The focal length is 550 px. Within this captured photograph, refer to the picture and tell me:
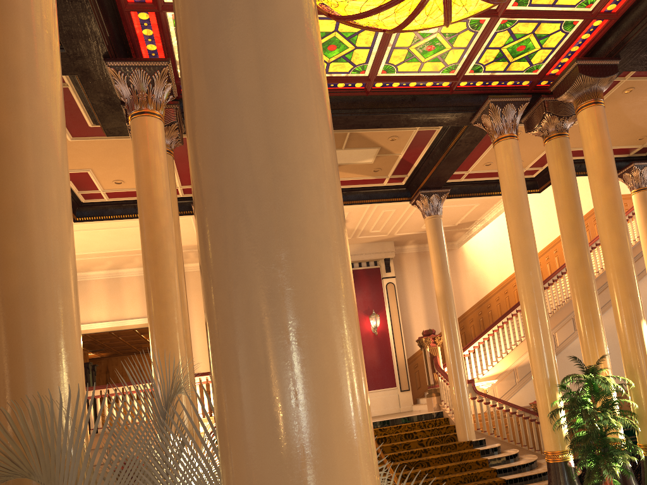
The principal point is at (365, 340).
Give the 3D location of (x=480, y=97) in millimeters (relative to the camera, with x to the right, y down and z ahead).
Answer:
(1616, -3558, 8046)

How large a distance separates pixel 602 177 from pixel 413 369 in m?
9.28

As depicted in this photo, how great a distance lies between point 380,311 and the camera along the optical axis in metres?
15.5

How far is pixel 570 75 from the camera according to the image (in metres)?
7.22

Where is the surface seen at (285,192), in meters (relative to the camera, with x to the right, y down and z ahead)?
(-0.18, -0.31, 1.16)

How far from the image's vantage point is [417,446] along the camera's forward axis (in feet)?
34.2

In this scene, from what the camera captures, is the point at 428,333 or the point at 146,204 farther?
the point at 428,333

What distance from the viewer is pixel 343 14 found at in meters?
5.70

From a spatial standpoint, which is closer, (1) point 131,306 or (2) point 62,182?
(2) point 62,182

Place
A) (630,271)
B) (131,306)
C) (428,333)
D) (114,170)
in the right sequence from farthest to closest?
(131,306) → (428,333) → (114,170) → (630,271)

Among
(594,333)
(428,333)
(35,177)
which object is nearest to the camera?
(35,177)

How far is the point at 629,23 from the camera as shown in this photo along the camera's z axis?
6778 mm

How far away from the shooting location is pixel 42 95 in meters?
1.95

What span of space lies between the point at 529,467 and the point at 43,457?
30.1 ft

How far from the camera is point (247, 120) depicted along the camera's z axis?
3.82 ft

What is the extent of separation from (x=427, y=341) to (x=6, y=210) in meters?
10.2

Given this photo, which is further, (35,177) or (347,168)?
(347,168)

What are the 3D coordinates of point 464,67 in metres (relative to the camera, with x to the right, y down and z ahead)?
(1.25, -3.65, 7.35)

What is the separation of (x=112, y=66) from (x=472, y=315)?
12284 millimetres

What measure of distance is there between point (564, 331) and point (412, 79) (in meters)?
7.39

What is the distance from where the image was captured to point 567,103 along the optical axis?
795cm

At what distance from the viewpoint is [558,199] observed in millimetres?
7987

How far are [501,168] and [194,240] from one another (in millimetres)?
7956
